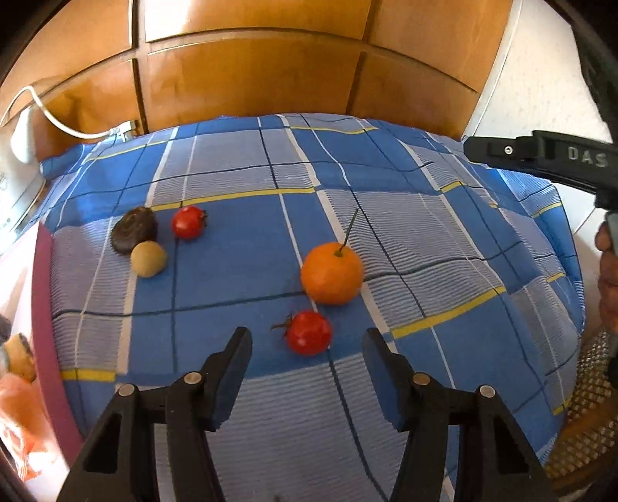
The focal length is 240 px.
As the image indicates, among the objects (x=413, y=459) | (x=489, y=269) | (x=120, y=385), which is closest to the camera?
(x=413, y=459)

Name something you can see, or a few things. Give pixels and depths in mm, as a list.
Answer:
- tan round fruit [148,259]: 137 mm
- orange [332,273]: 140 mm
- dark brown fruit [134,230]: 146 mm
- red tomato [310,333]: 126 mm

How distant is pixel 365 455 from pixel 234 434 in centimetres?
7.5

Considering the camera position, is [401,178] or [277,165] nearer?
[277,165]

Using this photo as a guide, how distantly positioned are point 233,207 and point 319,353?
0.143 metres

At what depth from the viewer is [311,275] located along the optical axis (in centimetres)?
14.6

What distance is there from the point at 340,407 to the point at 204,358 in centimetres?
8.5

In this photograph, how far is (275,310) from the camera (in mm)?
153

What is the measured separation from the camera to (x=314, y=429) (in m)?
0.111

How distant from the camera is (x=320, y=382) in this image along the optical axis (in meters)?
0.129

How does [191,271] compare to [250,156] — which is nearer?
[191,271]

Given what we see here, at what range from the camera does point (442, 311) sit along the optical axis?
166 mm

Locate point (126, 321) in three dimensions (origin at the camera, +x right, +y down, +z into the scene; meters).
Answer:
(-0.125, 0.036, 0.126)

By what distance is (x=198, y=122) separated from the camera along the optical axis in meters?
0.299

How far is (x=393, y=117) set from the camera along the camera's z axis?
0.422 meters

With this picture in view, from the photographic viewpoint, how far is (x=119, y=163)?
0.223 m

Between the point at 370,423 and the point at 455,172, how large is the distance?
1.364ft

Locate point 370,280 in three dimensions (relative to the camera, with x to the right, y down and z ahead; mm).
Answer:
(48, 9, 176)
